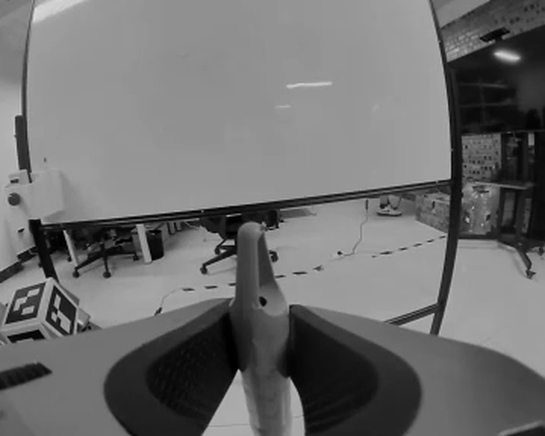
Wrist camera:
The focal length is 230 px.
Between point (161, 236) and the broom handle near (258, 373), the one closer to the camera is the broom handle near (258, 373).
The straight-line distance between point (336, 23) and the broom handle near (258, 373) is 24.8 inches.
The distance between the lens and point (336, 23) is 16.2 inches.
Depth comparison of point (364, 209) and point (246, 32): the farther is point (364, 209).
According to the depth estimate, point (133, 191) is 18.5 inches from the camera.
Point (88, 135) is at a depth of 16.5 inches.
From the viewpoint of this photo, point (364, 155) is 20.0 inches away.
